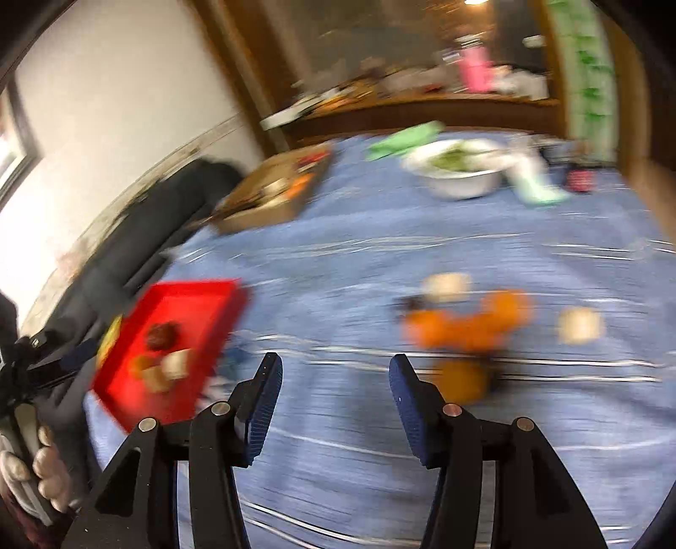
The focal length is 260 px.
Give me the depth of point x=515, y=341. Reply in plain English. Answer: Maybe 17.1 cm.
Tell me how far into the scene point x=317, y=273 sits, measured from the camera. Reply in plain English. Answer: Maybe 31.0 cm.
How far from the camera would you say point x=159, y=278 is? Reply in plain English. Answer: Around 100.5 cm.
Please identify which of point x=130, y=277 and point x=423, y=452 is nearest the camera. Reply in plain English. Answer: Point x=423, y=452 is closer.
Which of these two is further from the camera: point x=268, y=480, point x=309, y=346? Reply in plain English. Answer: Point x=309, y=346, it's more distant.
